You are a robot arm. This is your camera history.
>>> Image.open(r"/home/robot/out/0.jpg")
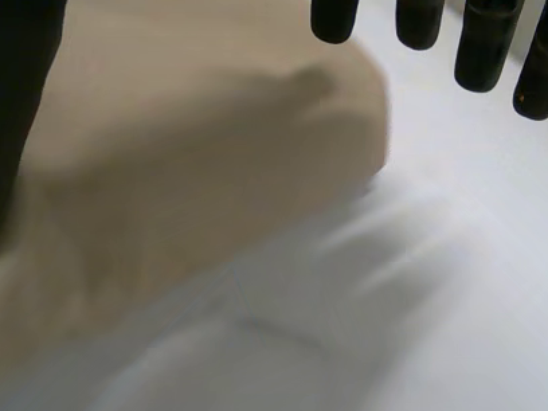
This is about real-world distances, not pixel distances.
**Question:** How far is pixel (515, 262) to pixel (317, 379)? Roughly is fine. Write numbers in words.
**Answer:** fifteen centimetres

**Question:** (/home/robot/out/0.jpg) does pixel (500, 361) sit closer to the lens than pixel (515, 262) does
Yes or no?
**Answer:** yes

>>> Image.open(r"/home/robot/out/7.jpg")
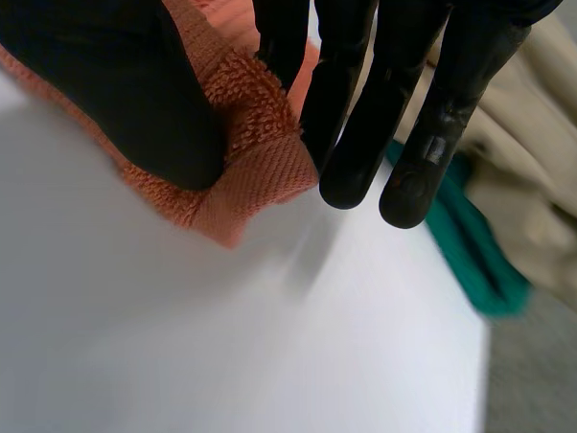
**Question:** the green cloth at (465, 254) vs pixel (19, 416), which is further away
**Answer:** the green cloth at (465, 254)

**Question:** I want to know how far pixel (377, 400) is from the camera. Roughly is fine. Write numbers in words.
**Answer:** seventeen centimetres

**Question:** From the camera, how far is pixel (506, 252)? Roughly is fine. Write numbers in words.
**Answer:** twenty-two centimetres

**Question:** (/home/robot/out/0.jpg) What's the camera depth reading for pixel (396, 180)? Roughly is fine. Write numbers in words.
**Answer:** twenty-eight centimetres

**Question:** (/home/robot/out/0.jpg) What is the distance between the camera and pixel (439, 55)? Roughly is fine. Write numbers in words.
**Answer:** forty-six centimetres

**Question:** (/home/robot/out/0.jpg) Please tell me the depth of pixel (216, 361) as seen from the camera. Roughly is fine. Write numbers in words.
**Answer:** sixteen centimetres

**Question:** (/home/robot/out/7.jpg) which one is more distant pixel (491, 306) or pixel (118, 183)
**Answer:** pixel (491, 306)

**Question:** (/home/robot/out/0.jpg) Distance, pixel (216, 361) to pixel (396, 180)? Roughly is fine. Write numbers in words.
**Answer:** sixteen centimetres

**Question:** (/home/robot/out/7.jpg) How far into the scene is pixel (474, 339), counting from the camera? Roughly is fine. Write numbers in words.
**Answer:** twenty-five centimetres

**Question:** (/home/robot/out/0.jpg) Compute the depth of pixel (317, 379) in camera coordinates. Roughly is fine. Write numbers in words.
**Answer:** seventeen centimetres

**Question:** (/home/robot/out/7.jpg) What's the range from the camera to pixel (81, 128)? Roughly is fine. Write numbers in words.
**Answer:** twelve centimetres

